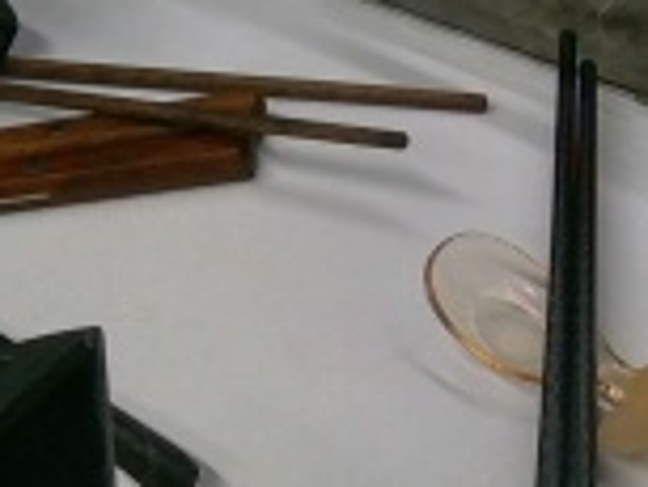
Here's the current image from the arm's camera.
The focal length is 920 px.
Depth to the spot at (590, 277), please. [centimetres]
~18.6cm
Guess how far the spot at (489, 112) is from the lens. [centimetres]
~25.2cm
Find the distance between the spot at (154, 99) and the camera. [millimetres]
~301mm
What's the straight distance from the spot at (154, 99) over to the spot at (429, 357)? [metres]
~0.148m
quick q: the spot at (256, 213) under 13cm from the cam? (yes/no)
No
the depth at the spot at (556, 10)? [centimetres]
~24.5cm
